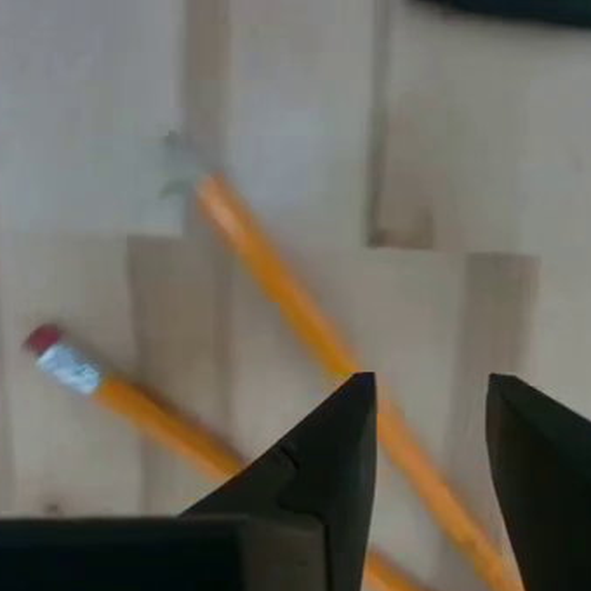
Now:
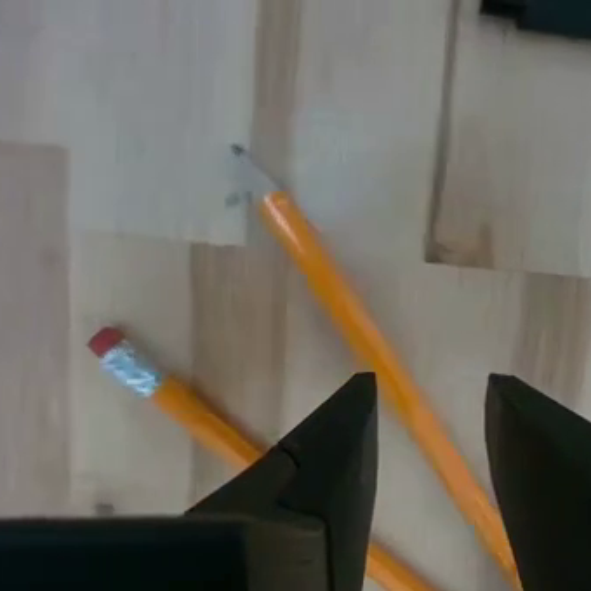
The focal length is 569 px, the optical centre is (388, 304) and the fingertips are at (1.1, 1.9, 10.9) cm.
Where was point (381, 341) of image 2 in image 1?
[328, 329]
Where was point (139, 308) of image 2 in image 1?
[77, 304]
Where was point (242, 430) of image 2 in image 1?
[191, 424]
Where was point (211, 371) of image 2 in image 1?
[155, 366]
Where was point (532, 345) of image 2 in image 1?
[476, 324]
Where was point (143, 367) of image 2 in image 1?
[84, 364]
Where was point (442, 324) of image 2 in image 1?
[387, 308]
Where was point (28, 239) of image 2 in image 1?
out of view
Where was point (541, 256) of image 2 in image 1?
[481, 237]
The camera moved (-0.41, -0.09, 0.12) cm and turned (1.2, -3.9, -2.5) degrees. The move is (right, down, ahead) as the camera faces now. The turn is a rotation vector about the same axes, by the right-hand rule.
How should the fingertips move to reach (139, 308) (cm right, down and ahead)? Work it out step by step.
In image 1: (77, 304)
Lens distortion: small, but there's too little parallax to triangulate reliably
Depth by eye ≈ 14.1 cm
Right of the camera = (x - centre x) × depth / focal length = (139 - 388) × 14.1 / 569 = -6.2 cm
Down from the camera = (y - centre y) × depth / focal length = (308 - 304) × 14.1 / 569 = 0.1 cm
Offset = (right, down, depth) - fingertips = (-6.2, 0.1, 14.1) - (1.1, 1.9, 10.9) = (-7.3, -1.8, 3.2) cm
Would the fingertips close on that exact spot? no
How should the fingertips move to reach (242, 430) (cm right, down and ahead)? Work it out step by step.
In image 1: (191, 424)
Lens distortion: small
Corrected for the turn = (191, 424) rotated by (-1.2, 3.9, 2.5) degrees = (227, 426)
Disparity in x = 227 - 242 = -15 px
Pixels from centre = 227 - 388 = -161 px
Depth = (focal length × move right - pixels from centre × move ahead) / disparity = (569 × (-0.41) - (-161) × 0.12) / (-15) = (-233.29 - (-19.32)) / (-15) = -213.97 / (-15) = 14.3 cm
Right of the camera = (x - centre x) × depth / focal length = (242 - 388) × 14.3 / 569 = -3.7 cm
Down from the camera = (y - centre y) × depth / focal length = (430 - 304) × 14.3 / 569 = 3.2 cm
Offset = (right, down, depth) - fingertips = (-3.7, 3.2, 14.3) - (1.1, 1.9, 10.9) = (-4.8, 1.3, 3.4) cm
Would the fingertips close on that exact spot? no
